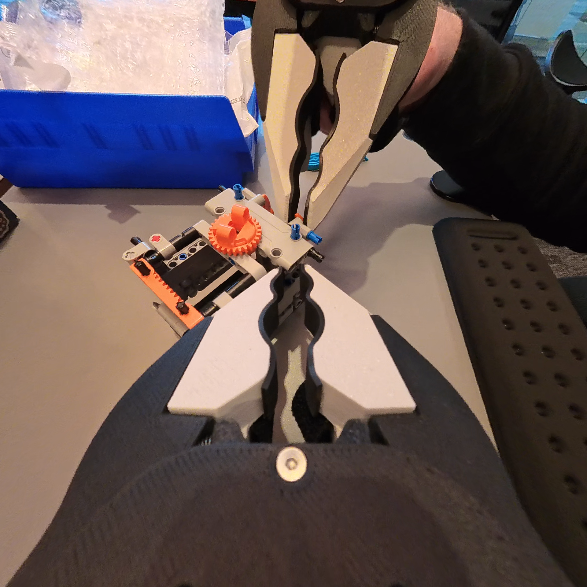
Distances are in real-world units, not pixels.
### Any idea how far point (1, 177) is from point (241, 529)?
Roughly 469 mm.

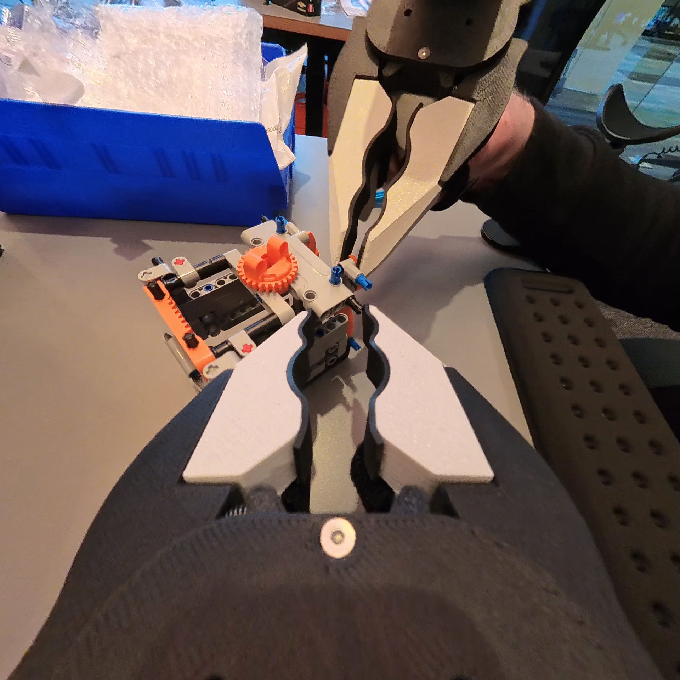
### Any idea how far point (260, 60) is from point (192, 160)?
Roughly 114 mm.

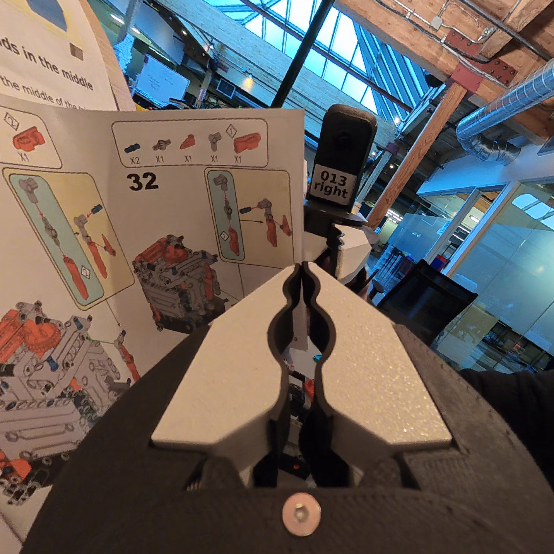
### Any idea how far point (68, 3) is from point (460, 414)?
Roughly 236 mm.

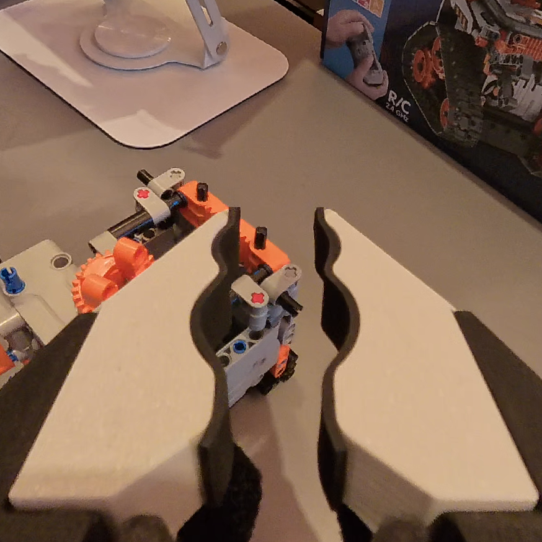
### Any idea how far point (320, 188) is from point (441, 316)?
Roughly 251 mm.

